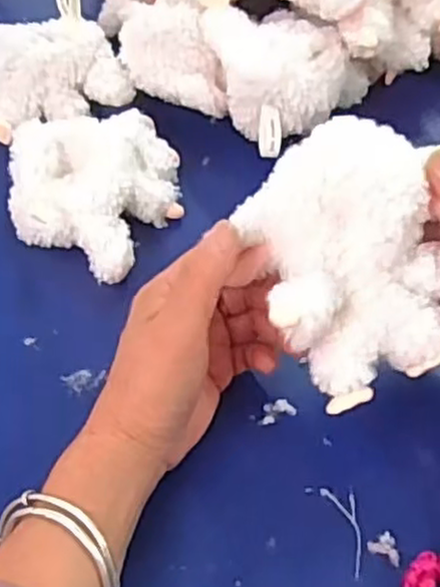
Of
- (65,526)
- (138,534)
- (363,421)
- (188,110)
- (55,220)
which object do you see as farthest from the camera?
(188,110)

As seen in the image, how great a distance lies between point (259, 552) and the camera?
14.40 inches

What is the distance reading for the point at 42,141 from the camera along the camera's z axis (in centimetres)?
49.7

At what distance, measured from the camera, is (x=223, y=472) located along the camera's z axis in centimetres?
39.1

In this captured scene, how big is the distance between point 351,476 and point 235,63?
0.27 metres

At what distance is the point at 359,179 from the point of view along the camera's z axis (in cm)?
33.6

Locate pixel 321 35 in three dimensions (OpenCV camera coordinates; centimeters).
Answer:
(6.6, -16.7, 49.8)

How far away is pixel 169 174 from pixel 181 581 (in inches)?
10.67

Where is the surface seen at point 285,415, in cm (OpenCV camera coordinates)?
(3.6, 6.8, 41.0)

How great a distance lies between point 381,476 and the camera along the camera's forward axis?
389mm

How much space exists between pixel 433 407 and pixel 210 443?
125 millimetres

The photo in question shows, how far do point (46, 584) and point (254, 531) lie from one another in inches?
4.44

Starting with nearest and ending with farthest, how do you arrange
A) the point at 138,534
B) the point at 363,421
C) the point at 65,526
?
1. the point at 65,526
2. the point at 138,534
3. the point at 363,421

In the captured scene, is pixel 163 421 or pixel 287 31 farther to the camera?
pixel 287 31

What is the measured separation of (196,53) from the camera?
52.7cm

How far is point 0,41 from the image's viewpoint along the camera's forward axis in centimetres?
56.6

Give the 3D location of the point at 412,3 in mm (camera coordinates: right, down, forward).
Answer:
(132, -198, 527)

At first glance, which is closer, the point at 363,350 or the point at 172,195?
the point at 363,350

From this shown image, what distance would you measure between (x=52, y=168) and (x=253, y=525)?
268 mm

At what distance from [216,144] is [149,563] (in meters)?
0.29

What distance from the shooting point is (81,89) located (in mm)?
549

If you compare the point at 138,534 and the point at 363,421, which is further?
the point at 363,421

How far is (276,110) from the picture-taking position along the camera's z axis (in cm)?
49.3
